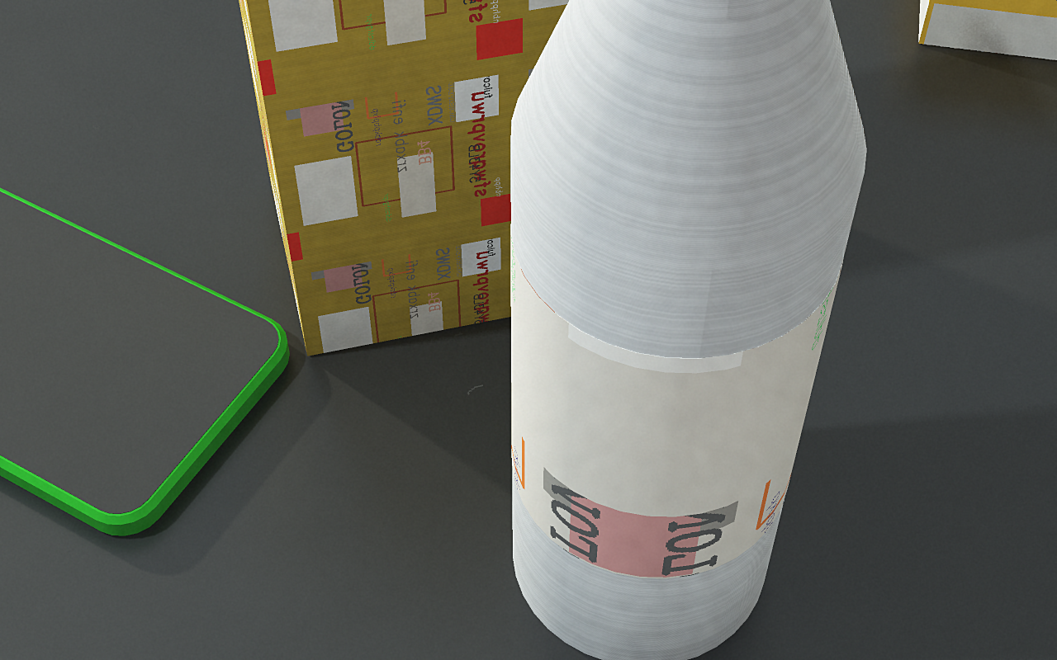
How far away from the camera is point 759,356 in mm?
275

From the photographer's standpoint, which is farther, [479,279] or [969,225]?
[969,225]

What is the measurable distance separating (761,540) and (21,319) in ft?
0.65

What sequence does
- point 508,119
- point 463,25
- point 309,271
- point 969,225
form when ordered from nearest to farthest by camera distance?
1. point 463,25
2. point 508,119
3. point 309,271
4. point 969,225

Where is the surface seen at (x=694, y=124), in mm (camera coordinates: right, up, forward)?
(25, 31, 239)

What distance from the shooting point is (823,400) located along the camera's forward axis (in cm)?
40.7

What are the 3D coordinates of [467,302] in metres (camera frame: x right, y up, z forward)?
(-0.016, 0.007, 0.413)

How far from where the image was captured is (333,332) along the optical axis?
409 millimetres

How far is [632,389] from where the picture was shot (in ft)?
0.92

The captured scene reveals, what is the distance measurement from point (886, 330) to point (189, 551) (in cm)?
18.7

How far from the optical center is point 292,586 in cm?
37.3

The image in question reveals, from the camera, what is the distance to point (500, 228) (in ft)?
1.29

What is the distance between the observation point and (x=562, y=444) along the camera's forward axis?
30.5 cm

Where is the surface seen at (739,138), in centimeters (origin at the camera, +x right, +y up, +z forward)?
(3.2, 2.9, 24.1)

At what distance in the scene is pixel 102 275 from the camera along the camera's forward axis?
421mm

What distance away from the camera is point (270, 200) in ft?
1.47

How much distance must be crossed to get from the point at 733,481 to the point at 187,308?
170 mm

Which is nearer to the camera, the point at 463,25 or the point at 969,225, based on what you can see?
the point at 463,25

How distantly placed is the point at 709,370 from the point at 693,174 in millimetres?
43

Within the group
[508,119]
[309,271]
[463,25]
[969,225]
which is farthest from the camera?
[969,225]

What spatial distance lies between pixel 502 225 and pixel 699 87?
161mm

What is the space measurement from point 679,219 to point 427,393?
17.0cm
